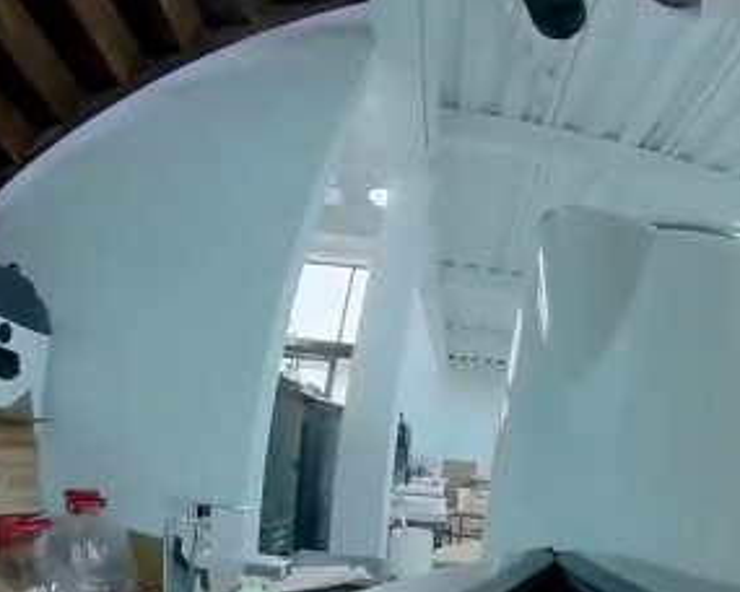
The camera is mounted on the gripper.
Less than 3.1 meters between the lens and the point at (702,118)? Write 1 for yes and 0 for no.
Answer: 1
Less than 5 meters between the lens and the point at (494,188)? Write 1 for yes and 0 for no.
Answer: 1
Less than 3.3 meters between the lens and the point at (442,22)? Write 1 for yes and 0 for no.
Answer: 1
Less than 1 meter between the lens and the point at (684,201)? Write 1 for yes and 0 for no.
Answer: 0
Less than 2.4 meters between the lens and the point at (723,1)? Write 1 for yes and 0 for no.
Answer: 1
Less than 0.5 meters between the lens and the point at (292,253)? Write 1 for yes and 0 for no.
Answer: 0
